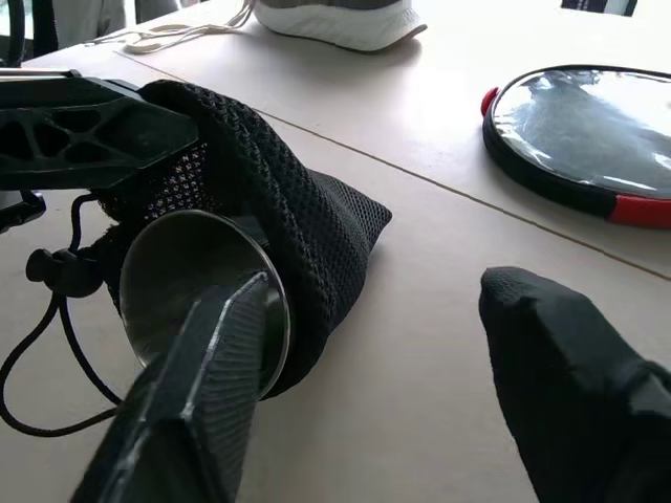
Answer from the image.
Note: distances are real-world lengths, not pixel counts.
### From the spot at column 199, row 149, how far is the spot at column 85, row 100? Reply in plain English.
Approximately 0.03 m.

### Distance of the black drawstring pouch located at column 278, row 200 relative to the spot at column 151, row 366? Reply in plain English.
Approximately 0.07 m.

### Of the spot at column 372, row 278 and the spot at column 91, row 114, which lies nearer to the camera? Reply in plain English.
That would be the spot at column 91, row 114.

